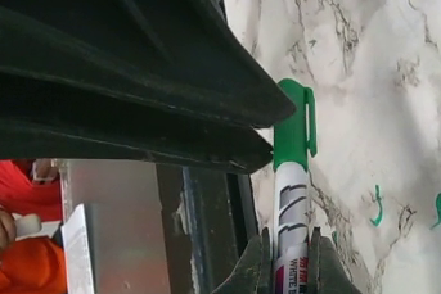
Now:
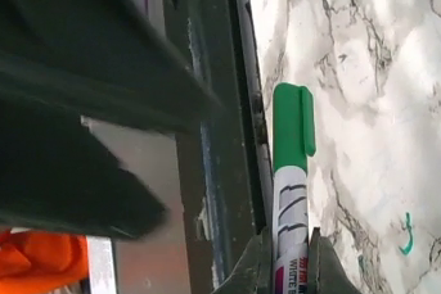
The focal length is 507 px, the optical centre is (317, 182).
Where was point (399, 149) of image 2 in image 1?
[367, 125]
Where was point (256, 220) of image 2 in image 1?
[233, 210]
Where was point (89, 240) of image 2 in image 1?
[66, 250]
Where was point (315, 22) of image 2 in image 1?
[286, 11]
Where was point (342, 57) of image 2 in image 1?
[312, 42]
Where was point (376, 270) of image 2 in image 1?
[348, 244]
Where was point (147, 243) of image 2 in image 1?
[125, 245]
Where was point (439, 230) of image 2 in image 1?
[406, 198]
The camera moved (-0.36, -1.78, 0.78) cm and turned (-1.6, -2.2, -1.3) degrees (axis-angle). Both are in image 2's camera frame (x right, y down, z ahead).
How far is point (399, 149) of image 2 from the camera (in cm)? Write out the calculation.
In image 1: (367, 125)
Lens distortion: small
Without the rotation = (367, 125) rotated by (1.6, 2.2, 1.3) degrees = (388, 112)
Parallax in y = 112 - 149 = -37 px
Pixels from centre = 112 - 182 = -70 px
Depth = (focal length * move down - pixels from centre * move ahead) / parallax = (507 * (-1.78) - (-70) * 0.78) / (-37) = (-902.46 - (-54.6)) / (-37) = -847.86 / (-37) = 22.9 cm
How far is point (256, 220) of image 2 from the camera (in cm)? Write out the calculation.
In image 1: (233, 210)
Lens distortion: small
Without the rotation = (233, 210) rotated by (1.6, 2.2, 1.3) degrees = (253, 194)
Parallax in y = 194 - 220 = -26 px
Pixels from centre = 194 - 182 = 12 px
Depth = (focal length * move down - pixels from centre * move ahead) / parallax = (507 * (-1.78) - 12 * 0.78) / (-26) = (-902.46 - 9.36) / (-26) = -911.82 / (-26) = 35.1 cm
